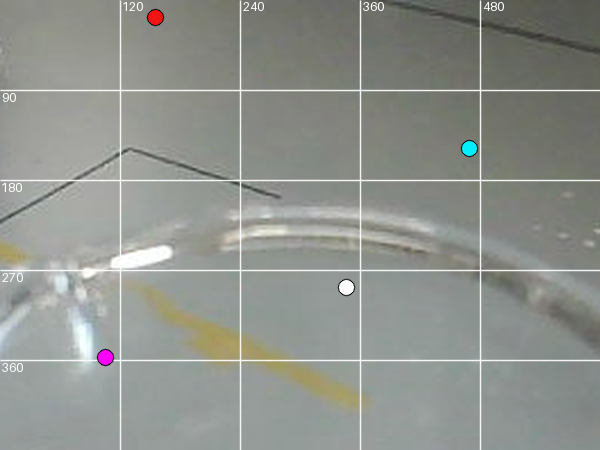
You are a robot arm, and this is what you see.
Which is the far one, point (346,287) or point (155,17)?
point (155,17)

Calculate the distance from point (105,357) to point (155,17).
3.26 m

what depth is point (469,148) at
2.57 m

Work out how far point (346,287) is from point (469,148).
2.49 m

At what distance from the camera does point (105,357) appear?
0.13 m

